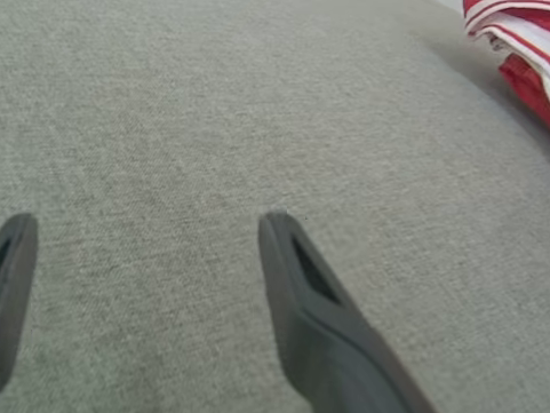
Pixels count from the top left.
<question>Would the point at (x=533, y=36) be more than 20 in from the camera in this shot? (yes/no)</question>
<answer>No.</answer>
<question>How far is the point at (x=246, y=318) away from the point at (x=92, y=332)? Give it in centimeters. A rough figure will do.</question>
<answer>4 cm.</answer>
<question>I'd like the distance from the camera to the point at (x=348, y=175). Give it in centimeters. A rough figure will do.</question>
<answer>23 cm.</answer>
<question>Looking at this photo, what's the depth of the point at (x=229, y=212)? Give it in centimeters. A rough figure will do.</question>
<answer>18 cm.</answer>
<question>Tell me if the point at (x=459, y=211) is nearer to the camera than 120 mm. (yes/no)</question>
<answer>No.</answer>
